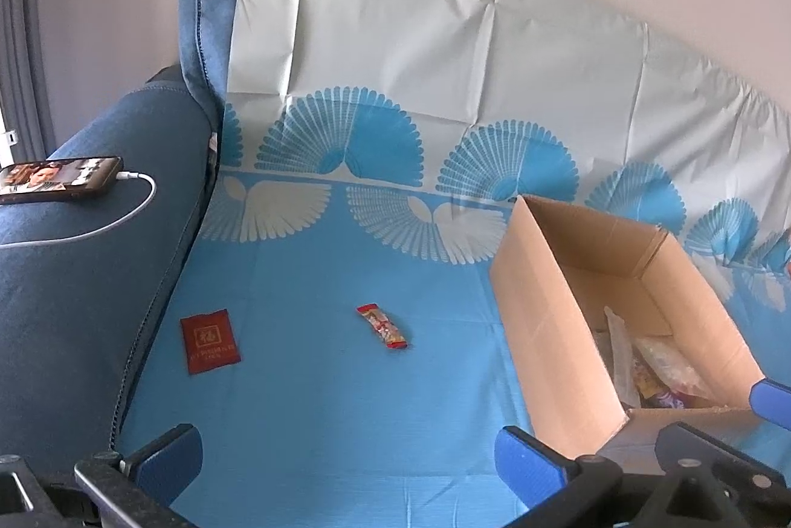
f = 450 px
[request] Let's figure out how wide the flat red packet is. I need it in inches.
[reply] I'd say 2.3 inches.
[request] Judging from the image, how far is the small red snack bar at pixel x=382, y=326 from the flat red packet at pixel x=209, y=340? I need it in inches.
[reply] Looks like 7.9 inches.
